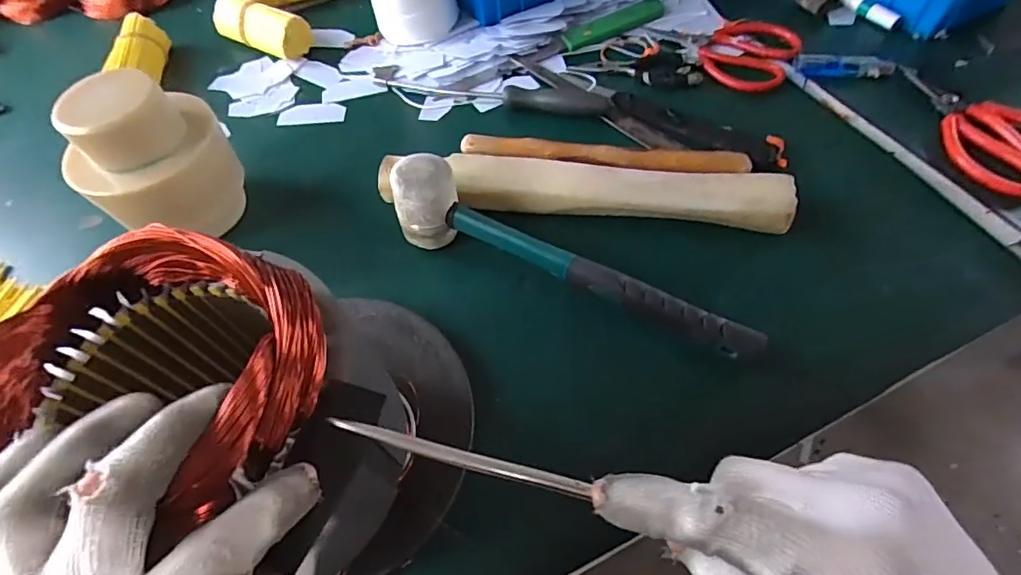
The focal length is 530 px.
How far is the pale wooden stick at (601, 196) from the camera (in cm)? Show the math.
Opposite edges: (453, 178), (798, 206)
Physical size parallel to the image plane ≈ 28.3 cm
Apparent size = sqrt((798 - 453)^2 + (206 - 178)^2) = 346 px
Depth = focal length * physical size / apparent size = 530 * 28.3 / 346 = 43.3 cm
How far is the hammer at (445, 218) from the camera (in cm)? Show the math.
Opposite edges: (395, 163), (753, 358)
Physical size parallel to the image plane ≈ 29.6 cm
Apparent size = sqrt((753 - 395)^2 + (358 - 163)^2) = 408 px
Depth = focal length * physical size / apparent size = 530 * 29.6 / 408 = 38.5 cm
